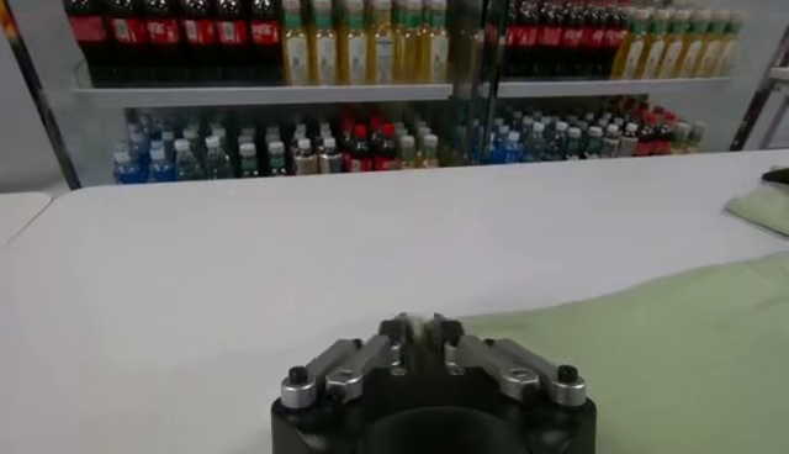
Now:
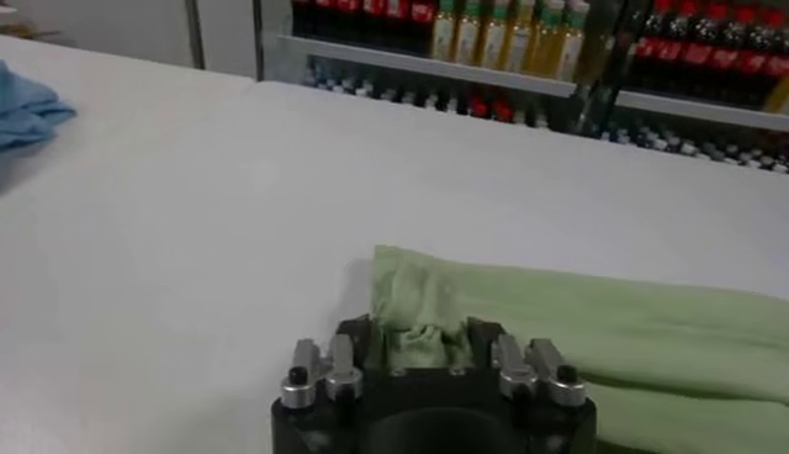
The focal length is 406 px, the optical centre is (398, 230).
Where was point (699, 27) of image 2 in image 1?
[545, 11]
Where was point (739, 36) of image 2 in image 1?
[580, 14]
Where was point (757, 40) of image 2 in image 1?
[594, 16]
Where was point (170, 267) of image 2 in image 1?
out of view
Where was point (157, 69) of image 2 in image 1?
out of view
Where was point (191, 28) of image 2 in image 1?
out of view
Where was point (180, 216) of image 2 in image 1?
out of view
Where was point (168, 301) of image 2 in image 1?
out of view
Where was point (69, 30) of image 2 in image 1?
out of view
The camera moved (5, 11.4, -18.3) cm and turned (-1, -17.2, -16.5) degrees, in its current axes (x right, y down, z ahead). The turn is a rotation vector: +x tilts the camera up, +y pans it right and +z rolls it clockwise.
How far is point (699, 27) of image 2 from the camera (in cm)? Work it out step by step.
Match in image 1: (545, 11)
Lens distortion: small
Without the rotation = (545, 11) rotated by (1, 17.2, 16.5) degrees = (782, 37)
Shift in x = 782 - 699 = 83 px
Pixels from centre = 782 - 398 = 384 px
Depth = (focal length * move right - pixels from centre * move ahead) / shift = (406 * 5 - 384 * (-18.3)) / 83 = (2030 - (-7027.2)) / 83 = 9057.2 / 83 = 109.1 cm
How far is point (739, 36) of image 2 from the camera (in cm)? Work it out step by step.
Match in image 1: (580, 14)
Lens distortion: small
Without the rotation = (580, 14) rotated by (1, 17.2, 16.5) degrees = (833, 47)
Shift in x = 833 - 739 = 94 px
Pixels from centre = 833 - 398 = 435 px
Depth = (focal length * move right - pixels from centre * move ahead) / shift = (406 * 5 - 435 * (-18.3)) / 94 = (2030 - (-7960.5)) / 94 = 9990.5 / 94 = 106.3 cm
